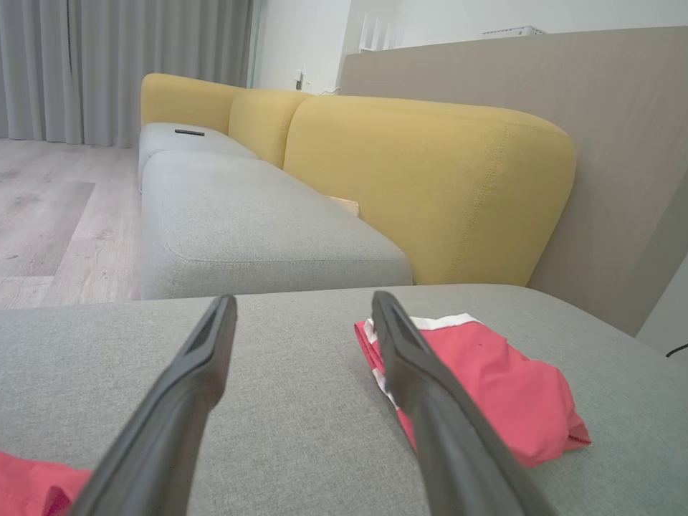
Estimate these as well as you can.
Tell me which of the yellow backrest at [431, 186] and pixel [100, 155] sits nearer to the lens. Answer: It looks like the yellow backrest at [431, 186] is nearer.
Work out how far pixel [115, 69] is from the camera's viewpoint. (in mm) Answer: The depth is 2801 millimeters.
Which is nearer to us in this shot, pixel [441, 198] or pixel [99, 267]? Answer: Going with pixel [441, 198].
